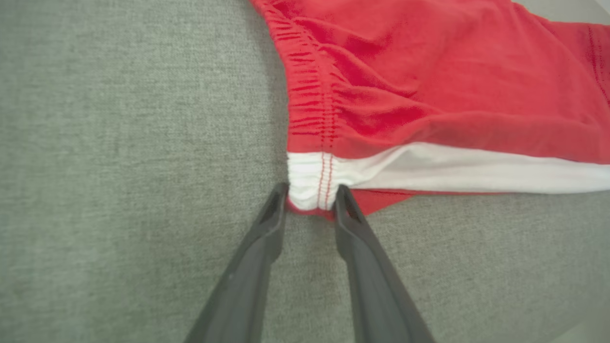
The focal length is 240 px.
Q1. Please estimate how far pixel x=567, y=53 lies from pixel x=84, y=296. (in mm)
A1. 304

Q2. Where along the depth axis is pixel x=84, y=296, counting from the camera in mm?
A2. 73

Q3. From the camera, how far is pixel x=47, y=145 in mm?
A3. 80

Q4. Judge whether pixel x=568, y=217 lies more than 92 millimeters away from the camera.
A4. yes

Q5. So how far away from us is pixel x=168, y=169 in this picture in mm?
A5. 87

